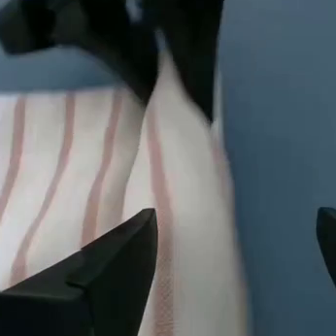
(1) Tell me how far into the scene pixel column 61, row 311 sits, measured from the camera. In cm, please. Just the number.
Solution: 5.3
(2) Tell me how far into the scene pixel column 164, row 89 sits, measured from the camera. In cm, please. Just the number.
Solution: 18.6
(3) Tell me how far into the scene pixel column 138, row 248 sits, measured from the camera. In cm, please. Just the number.
Solution: 8.6
(4) Tell me how far into the scene pixel column 320, row 169 sits, measured from the camera. In cm, please. Just the number.
Solution: 17.3
(5) Tell me how far into the scene pixel column 122, row 323 sits, measured from the camera. In cm, please. Just the number.
Solution: 7.8
(6) Tell me how far into the scene pixel column 320, row 86 sits, measured from the camera. In cm, please. Just the number.
Solution: 20.4
